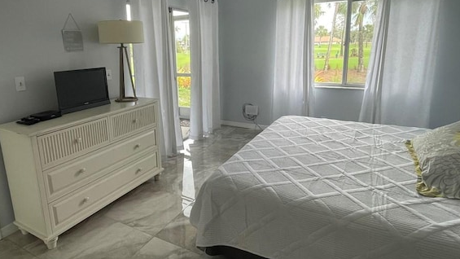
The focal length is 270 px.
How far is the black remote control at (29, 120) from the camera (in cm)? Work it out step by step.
Edges: (16, 121), (40, 121)
Real size across the line of sight ≈ 17.9 cm
Size in the image = 40 - 16 = 24 px
Depth = focal length × real size / size in the image = 270 × 17.9 / 24 = 201.4 cm
